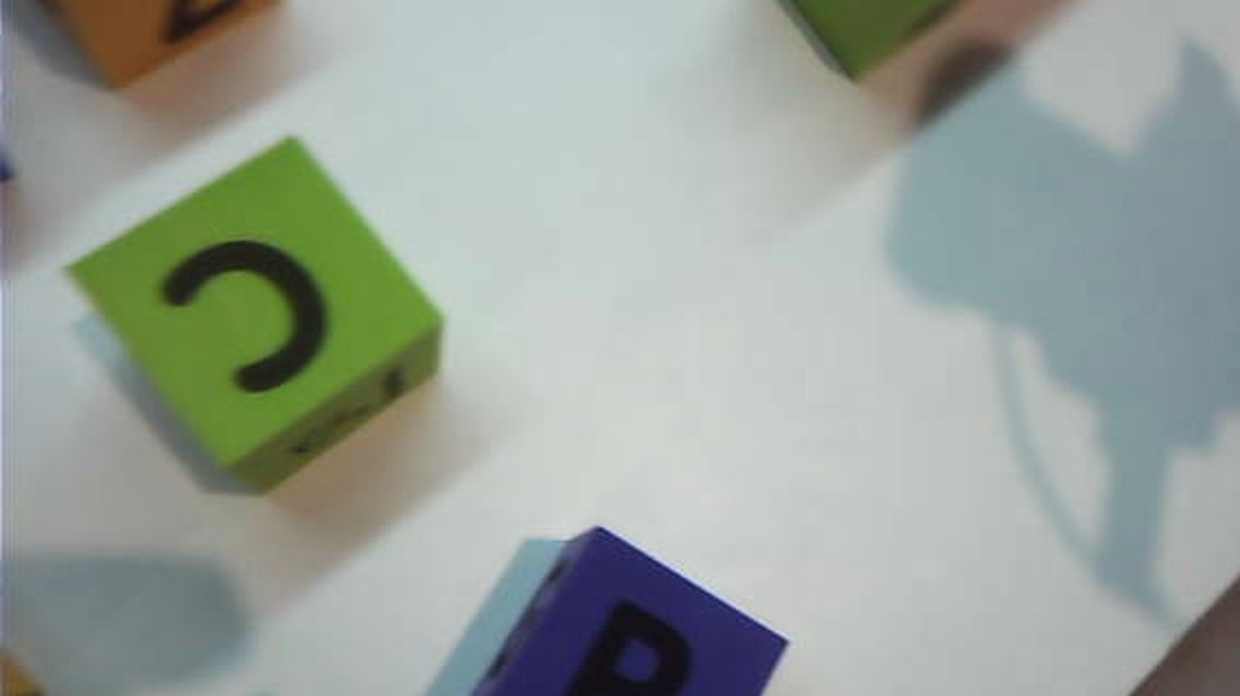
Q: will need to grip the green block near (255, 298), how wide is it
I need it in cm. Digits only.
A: 5.1
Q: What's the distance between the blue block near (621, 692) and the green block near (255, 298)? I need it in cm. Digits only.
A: 10.8
